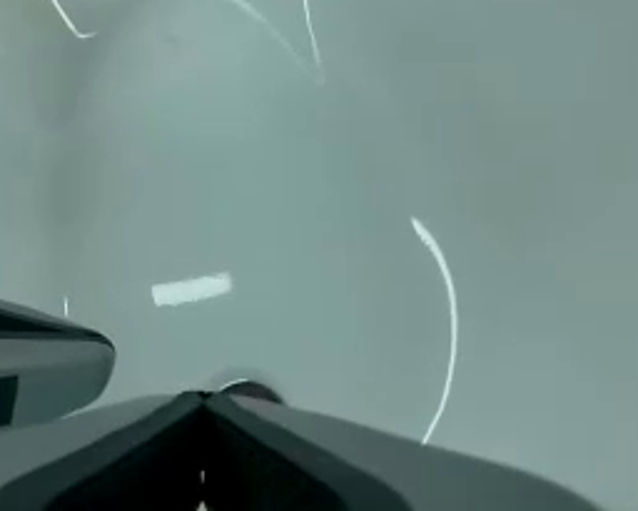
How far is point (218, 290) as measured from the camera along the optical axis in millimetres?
303

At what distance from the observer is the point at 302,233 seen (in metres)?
0.300

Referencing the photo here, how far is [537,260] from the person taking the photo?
0.760 feet

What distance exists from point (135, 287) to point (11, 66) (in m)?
0.397

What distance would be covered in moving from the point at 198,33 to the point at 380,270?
1.350 feet

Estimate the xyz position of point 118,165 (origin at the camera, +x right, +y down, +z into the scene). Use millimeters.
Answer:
(-229, -104, 385)

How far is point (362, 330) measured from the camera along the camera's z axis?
0.867 feet

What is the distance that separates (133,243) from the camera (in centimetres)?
34.0

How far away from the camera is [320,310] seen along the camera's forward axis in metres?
0.277

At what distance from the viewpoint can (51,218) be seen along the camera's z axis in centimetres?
36.5

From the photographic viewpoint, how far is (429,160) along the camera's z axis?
27.3cm

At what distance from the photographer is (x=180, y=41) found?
17.82 inches

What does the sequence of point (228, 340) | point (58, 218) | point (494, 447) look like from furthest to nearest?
point (58, 218) → point (228, 340) → point (494, 447)

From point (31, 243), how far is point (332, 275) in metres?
0.328

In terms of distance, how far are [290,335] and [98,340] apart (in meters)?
0.157

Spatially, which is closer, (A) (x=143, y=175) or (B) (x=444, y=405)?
(B) (x=444, y=405)

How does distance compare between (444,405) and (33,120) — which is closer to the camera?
(444,405)

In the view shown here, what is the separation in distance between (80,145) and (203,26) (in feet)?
0.795

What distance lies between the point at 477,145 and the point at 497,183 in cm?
2.9

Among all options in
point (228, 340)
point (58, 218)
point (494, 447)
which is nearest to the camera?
point (494, 447)

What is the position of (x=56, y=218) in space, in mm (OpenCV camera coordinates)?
(-307, -40, 370)

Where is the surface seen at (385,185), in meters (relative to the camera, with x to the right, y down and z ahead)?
(0.050, -0.051, 0.288)

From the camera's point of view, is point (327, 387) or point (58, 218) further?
point (58, 218)
